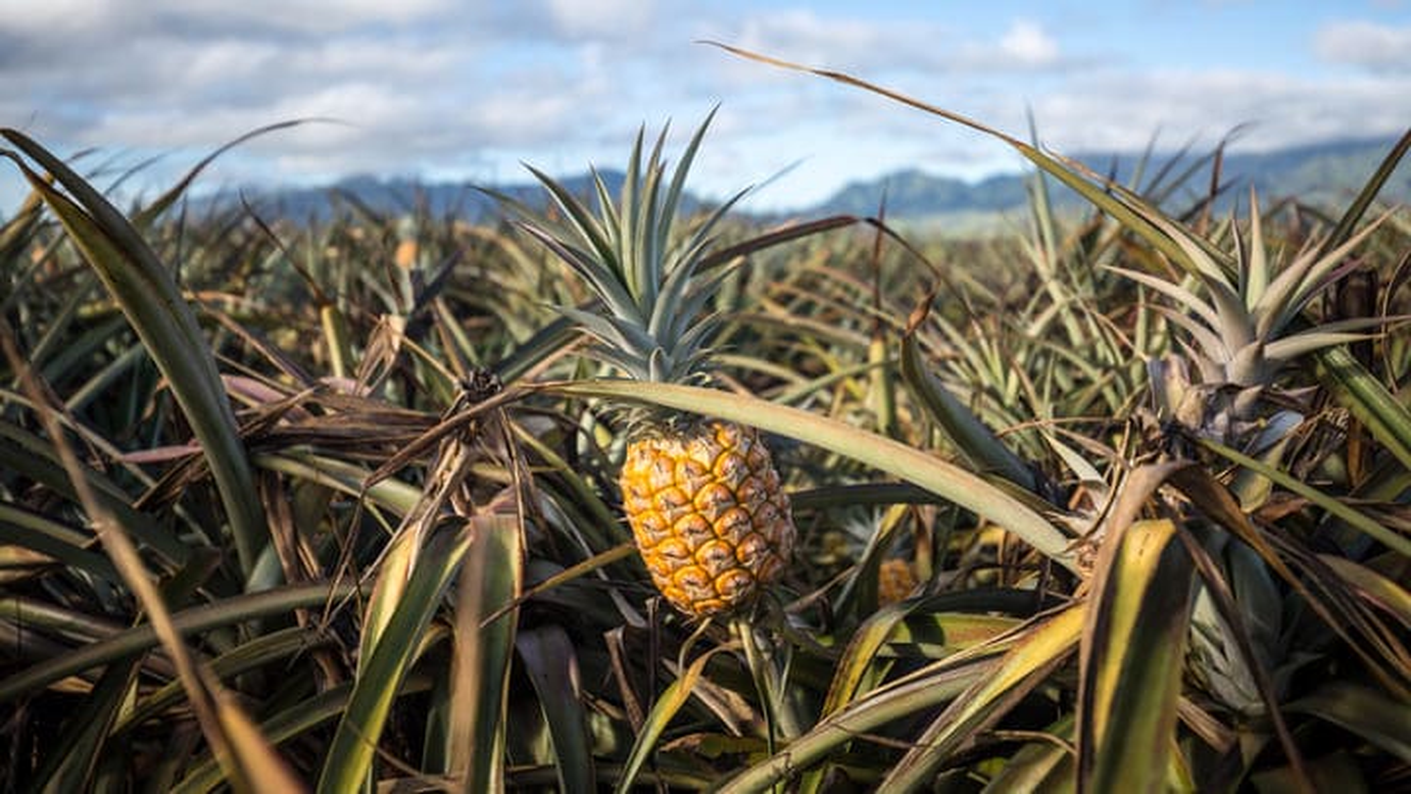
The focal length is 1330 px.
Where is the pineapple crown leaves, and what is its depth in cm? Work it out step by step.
Pixel: (1251, 297)
Endpoints: (1110, 267), (1394, 320)
Size in pixels = sqrt((1394 - 1110)**2 + (320 - 267)**2) = 289 px
Actual size ~ 25.0 cm
Distance = focal length * actual size / size in pixels = 1330 * 25.0 / 289 = 115.1 cm
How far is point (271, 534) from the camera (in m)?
1.53
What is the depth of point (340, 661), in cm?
148.1
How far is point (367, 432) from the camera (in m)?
1.51
